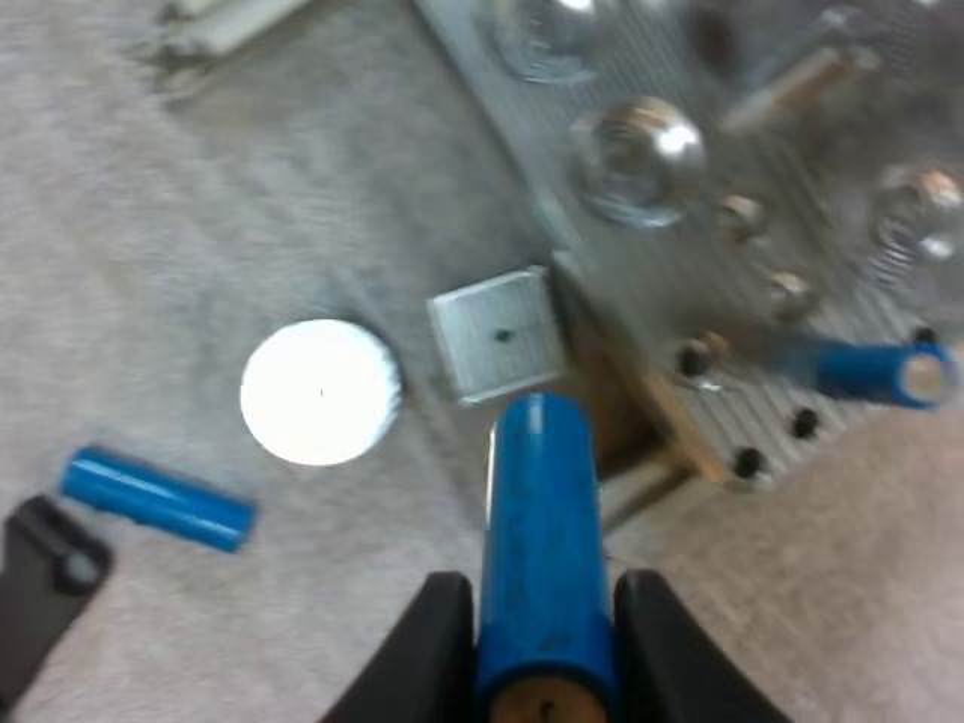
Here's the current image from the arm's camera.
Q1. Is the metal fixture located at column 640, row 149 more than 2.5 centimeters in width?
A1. Yes.

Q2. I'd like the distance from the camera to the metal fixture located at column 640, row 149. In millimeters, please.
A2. 289

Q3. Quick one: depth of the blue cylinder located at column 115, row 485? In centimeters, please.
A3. 31.8

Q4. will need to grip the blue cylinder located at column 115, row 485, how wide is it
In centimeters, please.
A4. 1.7

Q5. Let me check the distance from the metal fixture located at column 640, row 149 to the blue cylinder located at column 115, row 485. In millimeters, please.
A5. 209

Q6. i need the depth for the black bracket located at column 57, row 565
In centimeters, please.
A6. 32.1

